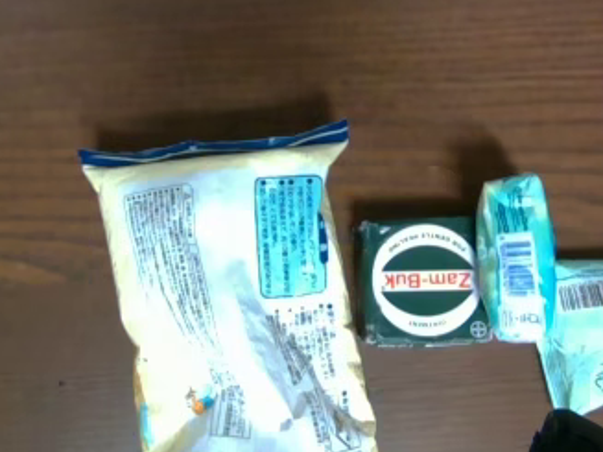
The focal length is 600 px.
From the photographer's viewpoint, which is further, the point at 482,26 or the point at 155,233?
the point at 482,26

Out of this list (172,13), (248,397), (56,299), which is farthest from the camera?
(172,13)

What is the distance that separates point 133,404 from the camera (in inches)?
12.11

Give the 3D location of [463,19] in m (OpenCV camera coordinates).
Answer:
(0.091, -0.117, 0.352)

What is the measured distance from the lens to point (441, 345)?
308 millimetres

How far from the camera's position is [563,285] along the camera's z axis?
316 millimetres

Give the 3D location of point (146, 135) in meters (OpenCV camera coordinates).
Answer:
(-0.086, -0.050, 0.325)

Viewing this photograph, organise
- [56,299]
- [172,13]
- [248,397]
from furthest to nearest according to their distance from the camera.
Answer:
1. [172,13]
2. [56,299]
3. [248,397]

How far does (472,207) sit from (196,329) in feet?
0.54

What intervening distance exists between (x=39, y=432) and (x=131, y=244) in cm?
11.6

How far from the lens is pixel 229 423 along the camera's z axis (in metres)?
0.28

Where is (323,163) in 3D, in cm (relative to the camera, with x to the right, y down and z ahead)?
(1.0, -3.1, 29.6)

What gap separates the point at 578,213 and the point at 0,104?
32.5 cm

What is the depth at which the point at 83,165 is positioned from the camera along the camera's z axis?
290 millimetres

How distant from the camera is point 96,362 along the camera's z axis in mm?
308

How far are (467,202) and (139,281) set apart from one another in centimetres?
18.1

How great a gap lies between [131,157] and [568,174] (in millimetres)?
237

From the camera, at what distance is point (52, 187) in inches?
12.46

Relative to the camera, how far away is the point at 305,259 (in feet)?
0.97

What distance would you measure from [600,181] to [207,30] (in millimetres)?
234

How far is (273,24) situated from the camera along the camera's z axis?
1.116ft

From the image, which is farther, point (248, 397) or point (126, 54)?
point (126, 54)

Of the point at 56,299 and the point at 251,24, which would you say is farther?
the point at 251,24
